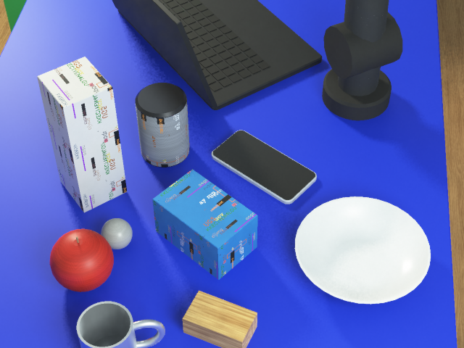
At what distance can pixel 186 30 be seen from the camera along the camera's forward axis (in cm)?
149.6

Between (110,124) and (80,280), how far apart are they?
21.1 centimetres

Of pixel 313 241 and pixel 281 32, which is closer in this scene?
pixel 313 241

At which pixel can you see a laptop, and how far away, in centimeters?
(221, 44), 147.0 centimeters

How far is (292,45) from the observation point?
1.468 meters

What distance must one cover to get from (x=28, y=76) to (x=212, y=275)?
513 mm

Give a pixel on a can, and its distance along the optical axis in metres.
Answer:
[162,124], 1.222 metres

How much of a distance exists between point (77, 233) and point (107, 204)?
0.446 feet

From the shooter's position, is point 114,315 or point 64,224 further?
point 64,224

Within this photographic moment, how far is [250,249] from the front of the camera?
1.176 metres

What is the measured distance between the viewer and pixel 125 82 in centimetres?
142.4

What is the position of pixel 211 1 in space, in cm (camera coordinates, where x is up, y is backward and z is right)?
(31.1, -155.4, -3.7)

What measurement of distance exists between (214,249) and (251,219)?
6.6 centimetres

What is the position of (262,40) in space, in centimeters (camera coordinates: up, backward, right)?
(22.7, -147.6, 5.3)

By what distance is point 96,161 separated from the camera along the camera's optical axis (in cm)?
117.9

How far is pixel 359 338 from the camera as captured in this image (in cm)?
109.1

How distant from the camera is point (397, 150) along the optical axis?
1315 millimetres

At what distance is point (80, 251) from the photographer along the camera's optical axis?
1.093 meters

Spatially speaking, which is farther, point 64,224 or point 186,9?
point 186,9
